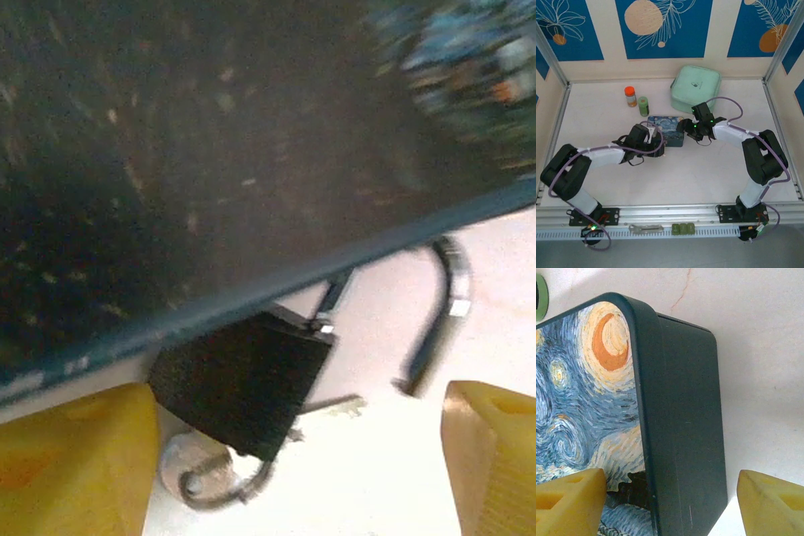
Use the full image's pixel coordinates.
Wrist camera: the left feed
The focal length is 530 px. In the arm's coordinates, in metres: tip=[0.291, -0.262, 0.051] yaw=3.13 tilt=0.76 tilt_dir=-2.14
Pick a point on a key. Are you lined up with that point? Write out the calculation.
Key: pixel (330, 405)
Spot straight below the gripper: (269, 398)
Gap right in the image: about 0.026 m
Gap up in the image: about -0.007 m
Image right, in the arm's axes = (cos(yaw), sin(yaw)) = (cos(3.13), sin(3.13)) = (-1.000, 0.012)
Image up, in the arm's axes = (-sin(yaw), cos(yaw)) = (-0.012, -1.000)
Move = gap right * image right + gap up * image up = 0.026 * (-1.000, 0.012) + (-0.007) * (-0.012, -1.000) = (-0.026, 0.007) m
Goal = tip + move = (0.291, -0.262) + (-0.026, 0.007) = (0.265, -0.255) m
Distance to move = sqrt((-0.026)^2 + 0.007^2) = 0.027 m
Lined up (within 0.02 m)? 0.027 >= 0.02, so no
